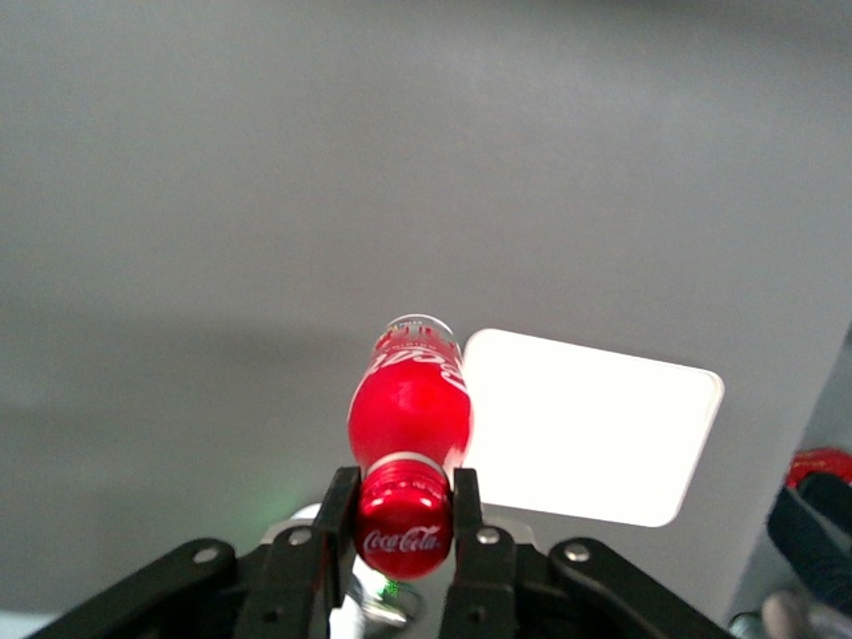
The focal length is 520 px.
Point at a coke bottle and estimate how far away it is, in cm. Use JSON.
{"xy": [409, 414], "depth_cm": 17.4}
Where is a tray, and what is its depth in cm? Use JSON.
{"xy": [626, 426], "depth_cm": 74.9}
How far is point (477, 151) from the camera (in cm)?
63.6
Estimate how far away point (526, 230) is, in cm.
66.6
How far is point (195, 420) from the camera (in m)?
0.71
